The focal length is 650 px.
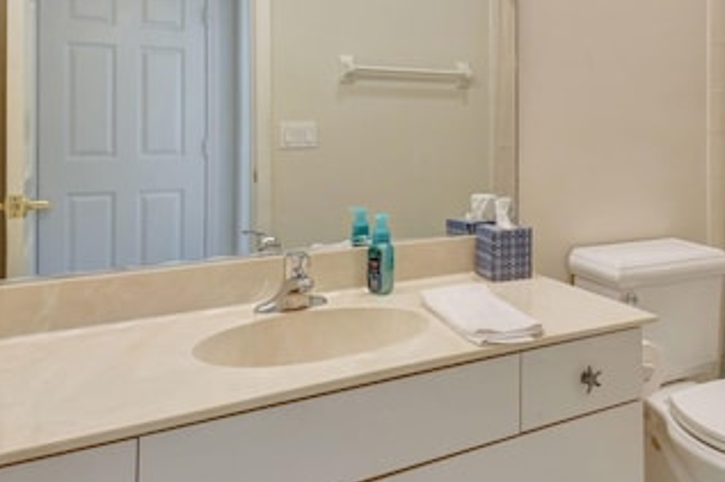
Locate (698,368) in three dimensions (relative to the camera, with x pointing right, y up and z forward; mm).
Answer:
(950, -368, 1702)

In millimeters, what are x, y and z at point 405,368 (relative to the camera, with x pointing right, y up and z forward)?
(77, -202, 1054)

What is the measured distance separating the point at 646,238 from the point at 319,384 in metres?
1.23

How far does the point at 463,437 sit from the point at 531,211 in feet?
2.50

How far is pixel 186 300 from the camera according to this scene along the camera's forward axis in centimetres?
142

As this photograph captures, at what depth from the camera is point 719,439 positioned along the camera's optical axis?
4.33 feet

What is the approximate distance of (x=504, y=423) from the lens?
113cm

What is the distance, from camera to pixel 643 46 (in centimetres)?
175

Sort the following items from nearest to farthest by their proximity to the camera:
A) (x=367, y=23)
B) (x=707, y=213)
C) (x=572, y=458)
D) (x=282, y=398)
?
1. (x=282, y=398)
2. (x=572, y=458)
3. (x=367, y=23)
4. (x=707, y=213)

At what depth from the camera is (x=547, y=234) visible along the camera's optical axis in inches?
67.3

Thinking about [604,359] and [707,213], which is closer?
[604,359]

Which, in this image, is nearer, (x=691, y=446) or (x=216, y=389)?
(x=216, y=389)

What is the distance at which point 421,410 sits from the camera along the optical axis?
3.53ft

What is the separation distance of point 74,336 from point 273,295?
0.36 m

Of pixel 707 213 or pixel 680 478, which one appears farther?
pixel 707 213

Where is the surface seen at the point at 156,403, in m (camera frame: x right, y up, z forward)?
(-0.27, -0.22, 0.99)

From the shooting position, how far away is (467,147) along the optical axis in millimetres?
1623

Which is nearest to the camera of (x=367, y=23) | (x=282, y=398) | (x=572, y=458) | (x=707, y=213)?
(x=282, y=398)

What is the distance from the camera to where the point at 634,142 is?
5.80 ft

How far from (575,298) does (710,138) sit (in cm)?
91

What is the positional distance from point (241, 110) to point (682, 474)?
138 cm

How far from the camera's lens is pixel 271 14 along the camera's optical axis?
1455mm

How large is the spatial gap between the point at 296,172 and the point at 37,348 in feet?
1.88
